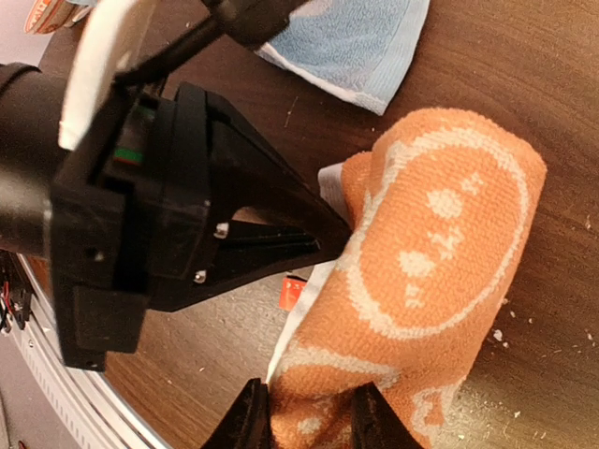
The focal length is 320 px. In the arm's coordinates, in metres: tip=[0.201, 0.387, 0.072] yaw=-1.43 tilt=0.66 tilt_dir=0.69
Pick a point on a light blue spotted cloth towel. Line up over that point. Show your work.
Light blue spotted cloth towel: pixel (352, 47)
Where the gripper would land: (309, 392)
Gap right in the image ≈ 0.011 m
Gap up in the image ≈ 0.150 m
Image right, in the arm's axes = (cos(yaw), sin(yaw)) = (cos(-1.43), sin(-1.43)) = (0.140, -0.990)
Image up, in the arm's axes = (-sin(yaw), cos(yaw)) = (0.990, 0.140)
Move = gap right · image right + gap up · image up = 0.011 · (0.140, -0.990) + 0.150 · (0.990, 0.140) = (0.150, 0.010) m
Goal = tip + move = (0.201, 0.387) + (0.150, 0.010) = (0.351, 0.397) m
Length of the move = √(0.150² + 0.010²) = 0.150 m
Already lined up (within 0.02 m)? 0.150 ≥ 0.02, so no
